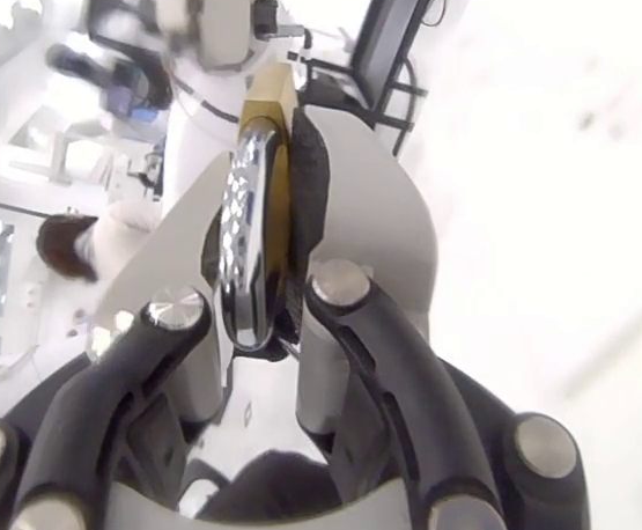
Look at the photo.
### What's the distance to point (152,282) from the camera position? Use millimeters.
approx. 95 mm

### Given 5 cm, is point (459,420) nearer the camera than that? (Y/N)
N

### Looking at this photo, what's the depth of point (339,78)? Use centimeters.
approx. 137.8 cm

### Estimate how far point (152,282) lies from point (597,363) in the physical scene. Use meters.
approx. 0.261 m

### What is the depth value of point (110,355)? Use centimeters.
approx. 8.1 cm

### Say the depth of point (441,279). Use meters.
approx. 0.449 m

